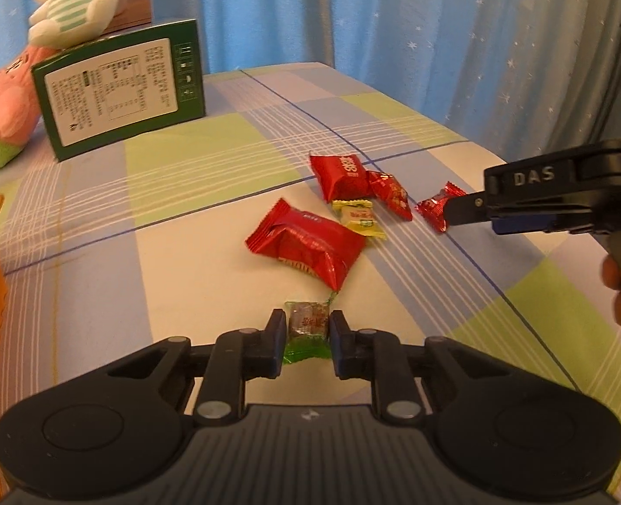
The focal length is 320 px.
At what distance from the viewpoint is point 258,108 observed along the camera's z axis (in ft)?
1.274

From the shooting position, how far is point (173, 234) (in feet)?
0.741

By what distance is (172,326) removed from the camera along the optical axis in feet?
0.576

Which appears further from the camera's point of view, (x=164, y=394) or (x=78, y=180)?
(x=78, y=180)

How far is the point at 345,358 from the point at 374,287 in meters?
0.111

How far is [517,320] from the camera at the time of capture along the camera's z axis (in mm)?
185

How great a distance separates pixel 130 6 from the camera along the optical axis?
312 millimetres

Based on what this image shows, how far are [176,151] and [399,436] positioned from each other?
33.0 cm

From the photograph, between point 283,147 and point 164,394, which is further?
point 283,147

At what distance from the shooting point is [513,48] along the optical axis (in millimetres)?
654

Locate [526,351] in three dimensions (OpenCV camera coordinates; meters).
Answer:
(0.139, 0.066, 0.169)

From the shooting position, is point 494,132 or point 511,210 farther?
point 494,132

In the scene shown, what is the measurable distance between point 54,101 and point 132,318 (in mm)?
287

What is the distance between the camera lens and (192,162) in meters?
0.293

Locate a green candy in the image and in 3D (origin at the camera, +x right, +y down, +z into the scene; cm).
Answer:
(308, 327), at (-0.1, 3.3, 14.1)

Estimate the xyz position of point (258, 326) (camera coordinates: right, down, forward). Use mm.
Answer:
(-30, 42, 181)

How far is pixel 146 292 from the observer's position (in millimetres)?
190

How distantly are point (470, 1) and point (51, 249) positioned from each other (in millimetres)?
951
